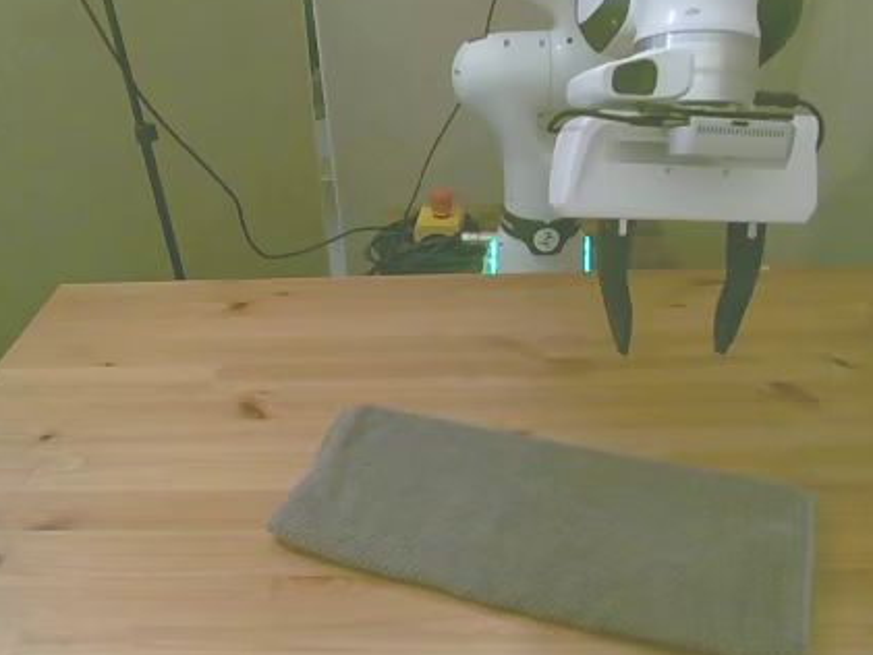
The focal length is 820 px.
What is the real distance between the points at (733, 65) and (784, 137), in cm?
7.8
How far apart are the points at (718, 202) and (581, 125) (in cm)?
11.8
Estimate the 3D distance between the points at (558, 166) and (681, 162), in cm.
8.6
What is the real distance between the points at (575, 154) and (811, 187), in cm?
18.5
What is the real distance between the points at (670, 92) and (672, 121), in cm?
2.8
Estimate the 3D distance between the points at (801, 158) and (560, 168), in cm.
17.8
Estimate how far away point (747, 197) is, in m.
0.589
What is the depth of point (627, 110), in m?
0.555
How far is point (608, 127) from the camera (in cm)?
55.8
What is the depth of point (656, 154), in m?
0.575
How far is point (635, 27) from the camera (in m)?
0.598
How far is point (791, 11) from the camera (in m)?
0.635
